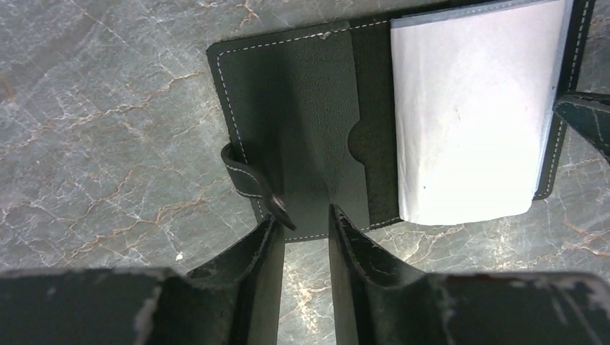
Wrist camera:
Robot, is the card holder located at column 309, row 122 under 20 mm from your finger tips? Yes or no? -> no
